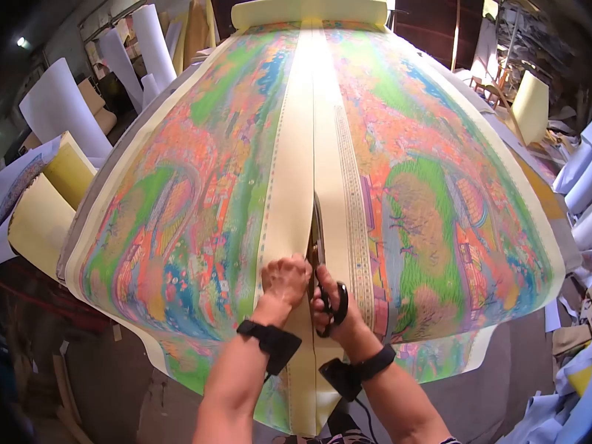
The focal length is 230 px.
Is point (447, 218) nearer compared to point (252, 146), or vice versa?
point (447, 218)

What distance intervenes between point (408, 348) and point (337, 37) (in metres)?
1.973

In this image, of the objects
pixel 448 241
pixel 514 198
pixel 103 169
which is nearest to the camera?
pixel 448 241

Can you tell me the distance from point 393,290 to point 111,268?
618 mm

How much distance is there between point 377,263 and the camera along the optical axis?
38.0cm

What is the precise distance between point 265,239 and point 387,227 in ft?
0.766

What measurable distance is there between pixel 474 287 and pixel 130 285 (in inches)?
27.64

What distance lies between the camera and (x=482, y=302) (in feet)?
1.017

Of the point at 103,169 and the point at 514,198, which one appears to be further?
the point at 103,169

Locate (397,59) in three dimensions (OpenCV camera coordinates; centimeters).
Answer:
(60.7, -100.6, 103.3)

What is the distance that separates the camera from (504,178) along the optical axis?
480mm

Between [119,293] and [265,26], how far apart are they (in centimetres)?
238.5

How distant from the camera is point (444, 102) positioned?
72.5cm

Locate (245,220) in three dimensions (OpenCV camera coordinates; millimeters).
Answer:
(-101, -3, 450)

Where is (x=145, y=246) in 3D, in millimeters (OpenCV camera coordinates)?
(-353, 54, 448)

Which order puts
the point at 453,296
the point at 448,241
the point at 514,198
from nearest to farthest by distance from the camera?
the point at 453,296, the point at 448,241, the point at 514,198

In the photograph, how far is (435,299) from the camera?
328 mm

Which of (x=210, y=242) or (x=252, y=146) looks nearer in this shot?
(x=210, y=242)

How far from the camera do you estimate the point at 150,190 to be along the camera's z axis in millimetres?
555

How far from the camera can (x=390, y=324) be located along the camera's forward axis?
12.97 inches

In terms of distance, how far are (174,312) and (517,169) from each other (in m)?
1.067

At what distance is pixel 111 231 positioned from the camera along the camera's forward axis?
19.06 inches

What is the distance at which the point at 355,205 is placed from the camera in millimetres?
441
